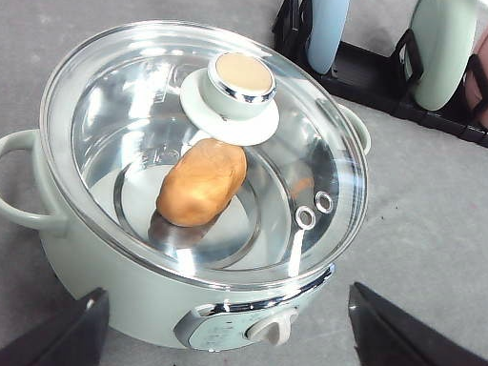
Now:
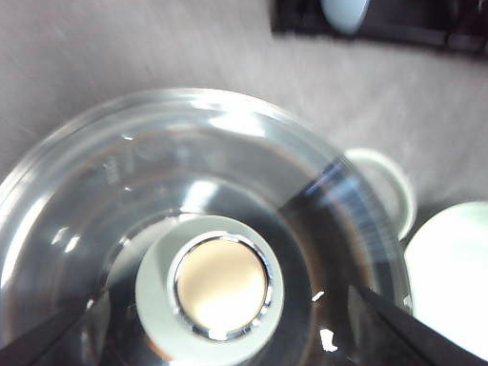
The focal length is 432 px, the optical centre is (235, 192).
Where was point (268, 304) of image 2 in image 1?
[274, 93]
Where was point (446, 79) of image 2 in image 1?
[398, 132]
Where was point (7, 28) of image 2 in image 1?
[75, 29]
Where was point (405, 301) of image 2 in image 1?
[366, 176]
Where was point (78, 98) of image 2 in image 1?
hidden
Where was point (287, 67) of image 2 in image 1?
hidden
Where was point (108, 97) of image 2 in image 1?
hidden
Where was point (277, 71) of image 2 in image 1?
hidden
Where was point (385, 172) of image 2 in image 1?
[352, 120]
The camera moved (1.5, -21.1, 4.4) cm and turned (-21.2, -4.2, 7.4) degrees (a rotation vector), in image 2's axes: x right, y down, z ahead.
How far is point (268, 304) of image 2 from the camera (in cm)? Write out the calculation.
Match in image 1: (274, 93)
Lens distortion: small
With the camera's turn undone = (274, 93) rotated by (21.2, 4.2, -7.4) degrees = (289, -110)
Parallax in y = -110 - 304 = -414 px
Pixels from centre = -110 - 192 = -302 px
Depth = (focal length * move down - pixels from centre * move ahead) / parallax = (432 * (-21.1) - (-302) * 4.4) / (-414) = (-9115.2 - (-1328.8)) / (-414) = -7786.4 / (-414) = 18.8 cm
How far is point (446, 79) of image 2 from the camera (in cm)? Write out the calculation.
Match in image 1: (398, 132)
Lens distortion: small
With the camera's turn undone = (398, 132) rotated by (21.2, 4.2, -7.4) degrees = (440, -82)
Parallax in y = -82 - 79 = -161 px
Pixels from centre = -82 - 192 = -274 px
Depth = (focal length * move down - pixels from centre * move ahead) / parallax = (432 * (-21.1) - (-274) * 4.4) / (-161) = (-9115.2 - (-1205.6)) / (-161) = -7909.6 / (-161) = 49.1 cm
